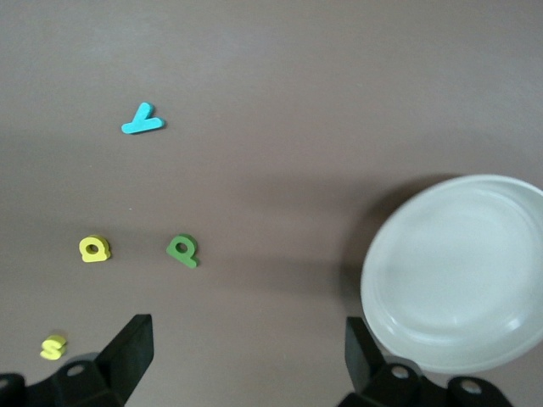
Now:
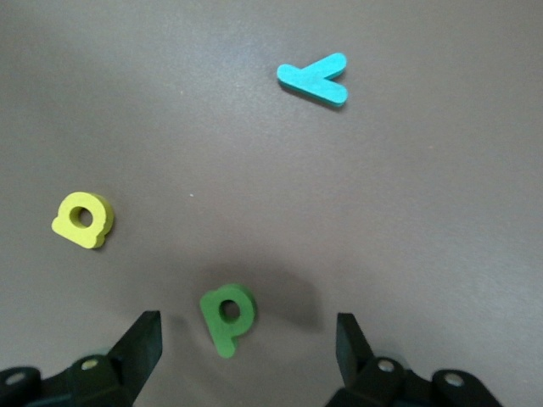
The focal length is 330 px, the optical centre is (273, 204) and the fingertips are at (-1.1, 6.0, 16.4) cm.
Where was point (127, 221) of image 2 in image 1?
[113, 238]
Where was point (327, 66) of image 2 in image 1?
[142, 112]
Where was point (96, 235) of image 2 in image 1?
[104, 252]
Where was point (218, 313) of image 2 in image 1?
[177, 251]
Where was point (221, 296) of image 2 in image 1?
[174, 243]
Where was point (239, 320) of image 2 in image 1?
[188, 249]
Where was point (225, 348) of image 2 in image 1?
[191, 264]
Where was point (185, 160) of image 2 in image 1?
[116, 195]
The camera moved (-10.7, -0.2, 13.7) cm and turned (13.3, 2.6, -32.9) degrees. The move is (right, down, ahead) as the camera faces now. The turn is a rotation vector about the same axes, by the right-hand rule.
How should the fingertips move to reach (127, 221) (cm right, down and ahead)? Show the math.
Match in image 1: (113, 238)
Lens distortion: small
Without the rotation = (113, 238) rotated by (-13.3, -2.6, 32.9) degrees = (77, 213)
Parallax in x = 77 - 127 = -50 px
Pixels from centre = 77 - 273 = -196 px
Depth = (focal length × move right - pixels from centre × move ahead) / parallax = (330 × (-10.7) - (-196) × 13.7) / (-50) = (-3531 - (-2685.2)) / (-50) = -845.8 / (-50) = 16.9 cm
Right of the camera = (x - centre x) × depth / focal length = (127 - 273) × 16.9 / 330 = -7.5 cm
Down from the camera = (y - centre y) × depth / focal length = (221 - 204) × 16.9 / 330 = 0.9 cm
From the fingertips = (right, down, depth) - fingertips = (-7.5, 0.9, 16.9) - (-1.1, 6.0, 16.4) = (-6.4, -5.1, 0.5) cm
Between the fingers? no
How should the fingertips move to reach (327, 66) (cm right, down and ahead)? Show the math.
Match in image 1: (142, 112)
Lens distortion: small
Without the rotation = (142, 112) rotated by (-13.3, -2.6, 32.9) degrees = (181, 129)
Parallax in x = 181 - 327 = -146 px
Pixels from centre = 181 - 273 = -92 px
Depth = (focal length × move right - pixels from centre × move ahead) / parallax = (330 × (-10.7) - (-92) × 13.7) / (-146) = (-3531 - (-1260.4)) / (-146) = -2270.6 / (-146) = 15.6 cm
Right of the camera = (x - centre x) × depth / focal length = (327 - 273) × 15.6 / 330 = 2.6 cm
Down from the camera = (y - centre y) × depth / focal length = (66 - 204) × 15.6 / 330 = -6.5 cm
From the fingertips = (right, down, depth) - fingertips = (2.6, -6.5, 15.6) - (-1.1, 6.0, 16.4) = (3.7, -12.5, -0.8) cm
Between the fingers? no
